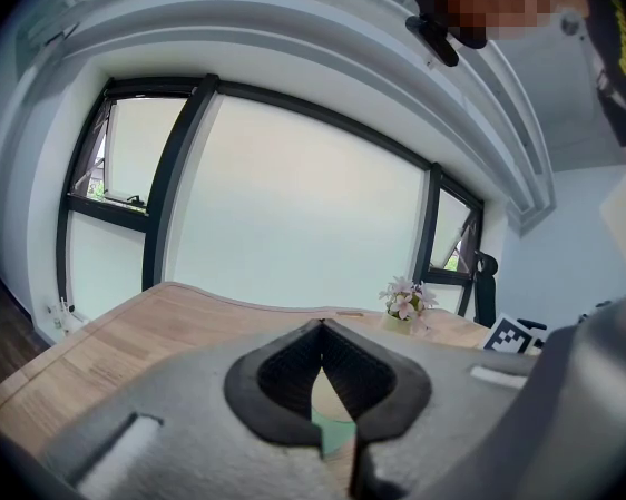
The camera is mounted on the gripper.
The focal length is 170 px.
(1) Let me know the depth of the spot at column 207, row 322.
Options: 36.3 cm | 53.2 cm | 24.8 cm
Solution: 36.3 cm
(2) Give me the direct distance from the spot at column 325, row 268 to the spot at column 388, row 145.
Options: 93.8 cm | 51.7 cm
Solution: 93.8 cm
(3) Say the depth of the spot at column 325, row 268.
Options: 171.8 cm | 100.1 cm | 294.7 cm
Solution: 100.1 cm
